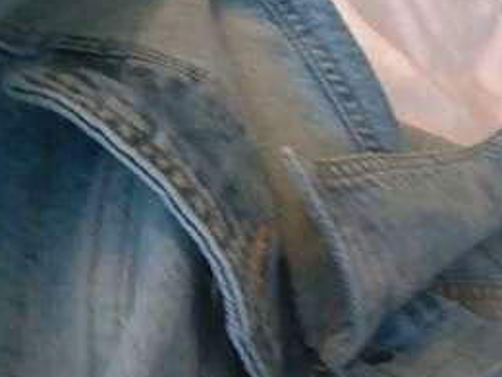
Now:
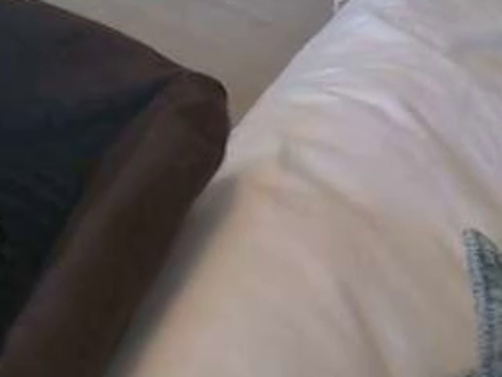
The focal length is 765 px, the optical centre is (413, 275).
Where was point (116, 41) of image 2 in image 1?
out of view
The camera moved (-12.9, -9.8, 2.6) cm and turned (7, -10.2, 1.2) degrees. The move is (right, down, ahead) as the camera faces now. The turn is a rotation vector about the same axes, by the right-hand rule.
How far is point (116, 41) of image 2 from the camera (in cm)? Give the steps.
Same point in image 1: out of view, so can't triangulate
Estimated depth ≈ 31.8 cm
